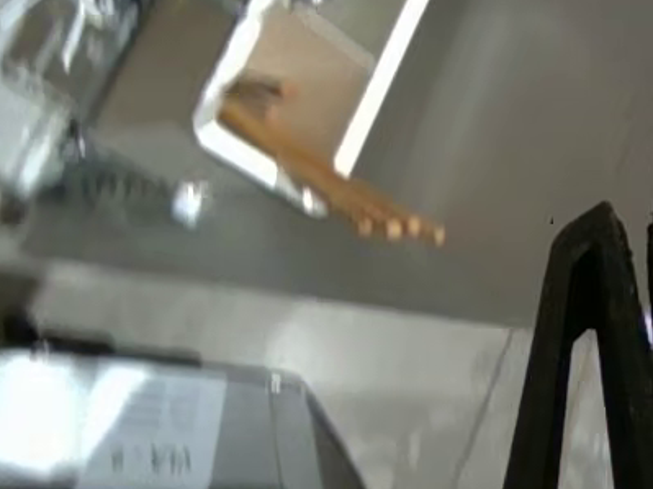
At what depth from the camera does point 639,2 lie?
427 mm

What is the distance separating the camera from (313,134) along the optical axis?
0.537m

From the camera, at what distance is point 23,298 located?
38.28 inches

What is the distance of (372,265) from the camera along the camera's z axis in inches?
20.19

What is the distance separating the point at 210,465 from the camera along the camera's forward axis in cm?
82.7

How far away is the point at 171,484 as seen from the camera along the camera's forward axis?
811 millimetres

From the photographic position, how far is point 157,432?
806 millimetres

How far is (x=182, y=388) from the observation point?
81.3 centimetres

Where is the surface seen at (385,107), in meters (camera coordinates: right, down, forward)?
(0.032, -0.070, 0.553)

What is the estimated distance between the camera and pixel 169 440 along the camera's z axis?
31.89 inches
